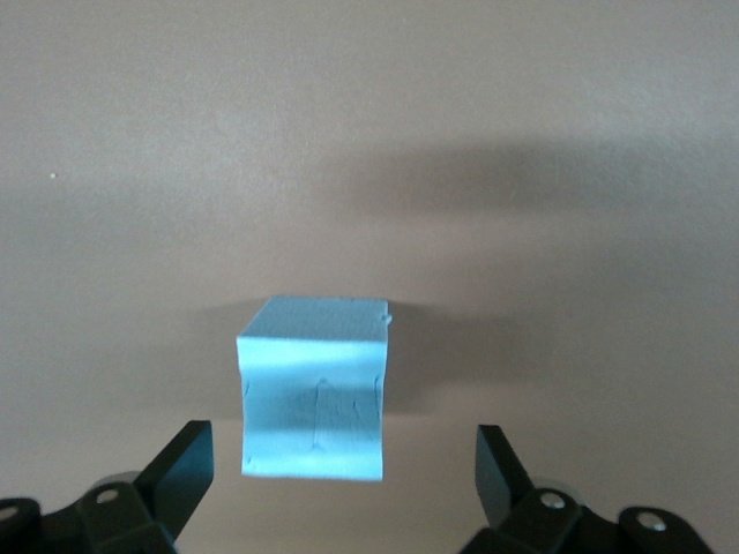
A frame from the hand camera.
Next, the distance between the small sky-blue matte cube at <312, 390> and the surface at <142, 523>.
8.2 cm

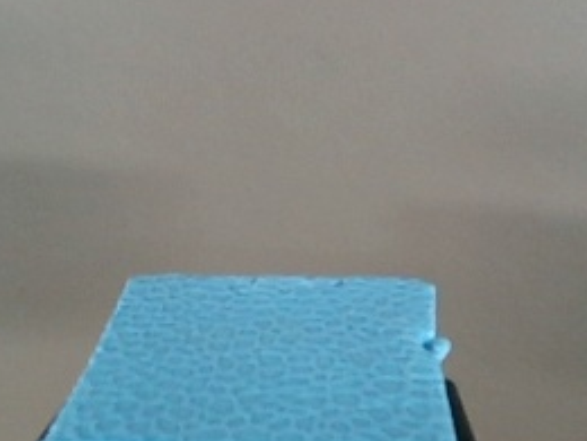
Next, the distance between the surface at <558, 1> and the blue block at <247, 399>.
26.2 cm

